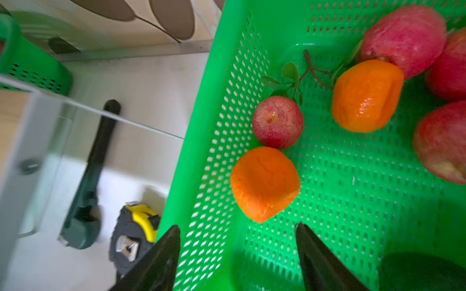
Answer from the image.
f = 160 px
### To bring the green basket at <353, 201> to the middle of the view, should the viewport pan left or right?
Right

### Between the green basket at <353, 201> and the image centre, which has the smaller pixel x-coordinate, the centre or the object?
The centre

